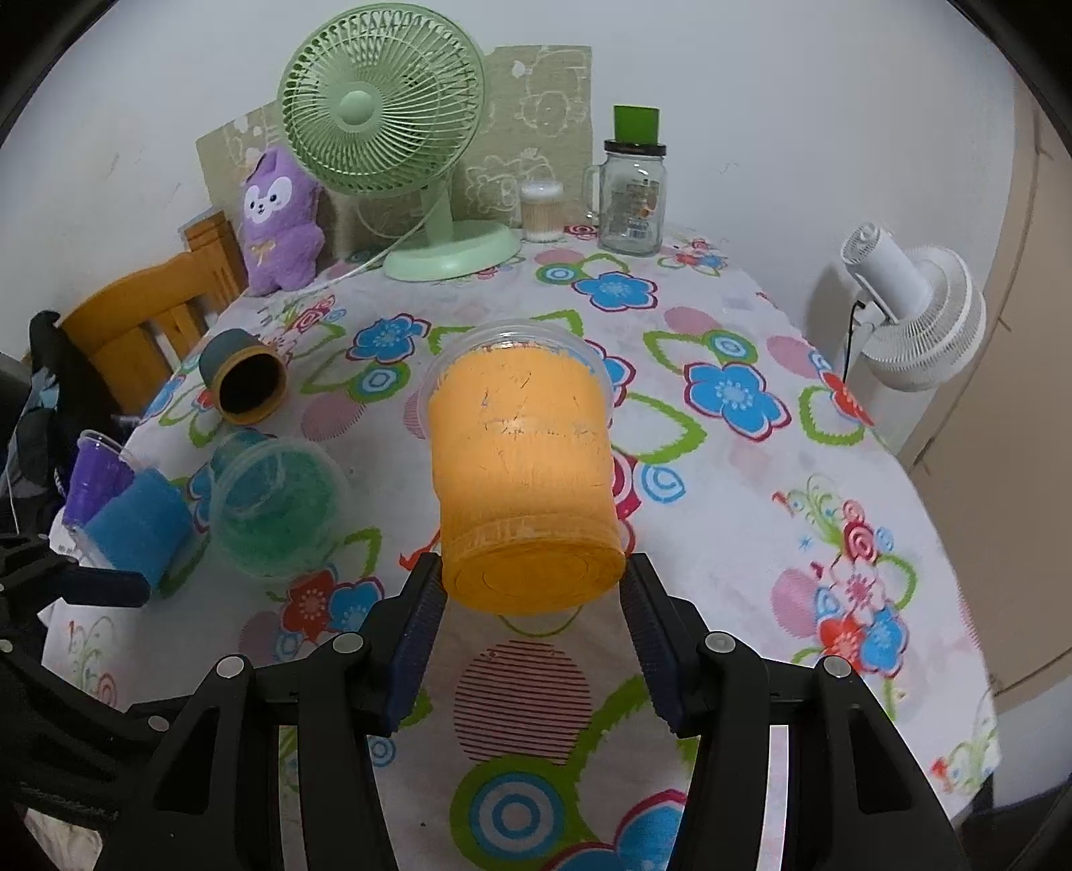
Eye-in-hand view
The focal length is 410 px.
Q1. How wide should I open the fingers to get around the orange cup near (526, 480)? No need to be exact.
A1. 54 mm or so.

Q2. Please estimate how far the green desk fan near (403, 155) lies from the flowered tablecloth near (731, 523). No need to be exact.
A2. I'd say 390 mm.

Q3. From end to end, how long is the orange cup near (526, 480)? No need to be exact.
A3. About 97 mm, I think.

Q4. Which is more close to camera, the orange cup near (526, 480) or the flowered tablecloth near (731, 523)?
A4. The nearer one is the orange cup.

